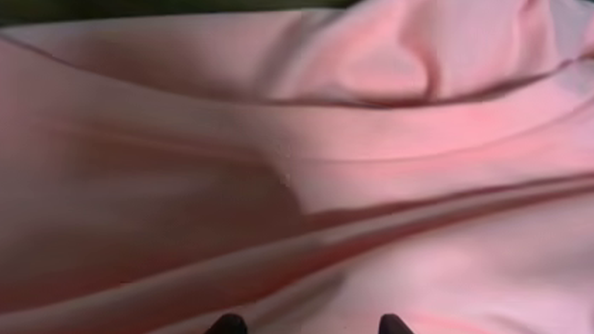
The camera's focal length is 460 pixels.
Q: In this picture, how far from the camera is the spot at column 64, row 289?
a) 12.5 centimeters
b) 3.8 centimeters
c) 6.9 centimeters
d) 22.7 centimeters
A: a) 12.5 centimeters
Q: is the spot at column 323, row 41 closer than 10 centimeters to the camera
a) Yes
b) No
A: b) No
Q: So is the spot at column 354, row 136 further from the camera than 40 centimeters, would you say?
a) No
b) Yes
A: a) No
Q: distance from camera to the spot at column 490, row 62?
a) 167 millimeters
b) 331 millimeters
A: a) 167 millimeters
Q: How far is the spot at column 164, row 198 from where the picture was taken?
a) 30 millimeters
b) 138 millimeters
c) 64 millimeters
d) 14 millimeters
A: b) 138 millimeters
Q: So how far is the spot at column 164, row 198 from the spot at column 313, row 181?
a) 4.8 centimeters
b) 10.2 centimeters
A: a) 4.8 centimeters
